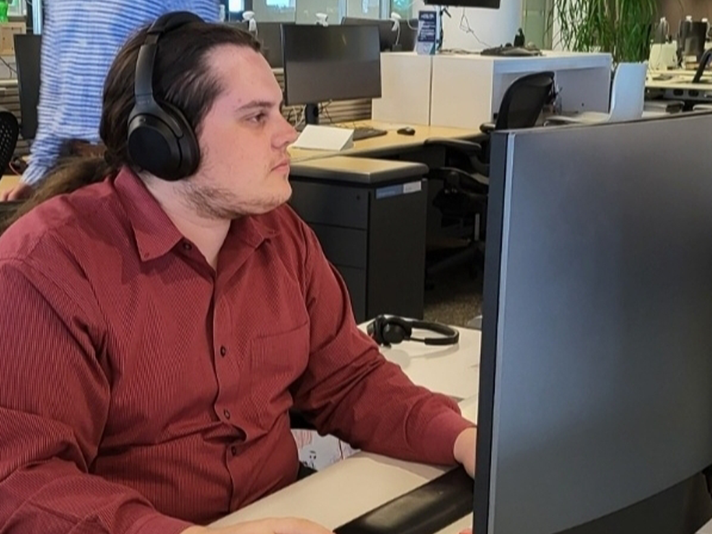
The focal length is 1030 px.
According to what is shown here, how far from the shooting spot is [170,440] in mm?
1137

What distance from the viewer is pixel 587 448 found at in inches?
26.9

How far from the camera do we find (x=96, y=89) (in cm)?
214

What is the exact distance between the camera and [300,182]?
134 inches

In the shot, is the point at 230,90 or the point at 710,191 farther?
the point at 230,90

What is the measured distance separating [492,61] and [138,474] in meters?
3.61

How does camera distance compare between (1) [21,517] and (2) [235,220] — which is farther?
(2) [235,220]

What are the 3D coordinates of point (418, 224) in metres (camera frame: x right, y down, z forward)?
(0.21, -0.14, 3.48)

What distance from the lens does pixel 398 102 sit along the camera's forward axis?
4.72m

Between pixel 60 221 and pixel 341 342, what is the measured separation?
41cm

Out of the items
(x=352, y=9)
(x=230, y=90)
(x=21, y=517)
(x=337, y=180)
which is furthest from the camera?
(x=352, y=9)

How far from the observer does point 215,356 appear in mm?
1157

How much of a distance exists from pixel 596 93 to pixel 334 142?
1.96m

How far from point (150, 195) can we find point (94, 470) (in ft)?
1.02

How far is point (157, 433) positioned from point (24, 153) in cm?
231

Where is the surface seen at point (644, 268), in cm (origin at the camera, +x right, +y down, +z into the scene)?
(19, 0, 67)

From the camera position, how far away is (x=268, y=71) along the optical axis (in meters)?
1.20

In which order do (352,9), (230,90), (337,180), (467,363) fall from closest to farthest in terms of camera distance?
(230,90)
(467,363)
(337,180)
(352,9)

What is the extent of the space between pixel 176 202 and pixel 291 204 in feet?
6.94

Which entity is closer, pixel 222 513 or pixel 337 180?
pixel 222 513

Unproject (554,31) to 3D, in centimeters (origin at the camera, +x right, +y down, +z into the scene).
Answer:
(142, -168, 736)

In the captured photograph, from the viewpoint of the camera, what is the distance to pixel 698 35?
317 inches

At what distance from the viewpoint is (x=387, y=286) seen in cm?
338
